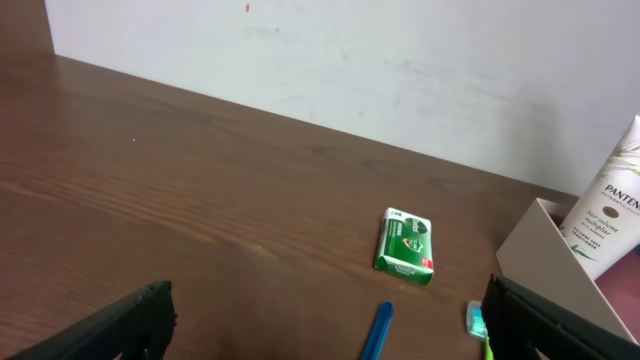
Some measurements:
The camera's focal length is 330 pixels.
Prompt: Drawing a vertical line through the tube, how many of the green packet near column 403, row 256 and the tube lie strictly to its left in the picture: one or none? Answer in JSON.
Response: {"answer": "one"}

Prompt: If the arm picks up objects in order from the right of the image to the left, which does it grab first, the tube or the green packet near column 403, row 256? Answer in JSON.
Response: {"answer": "the tube"}

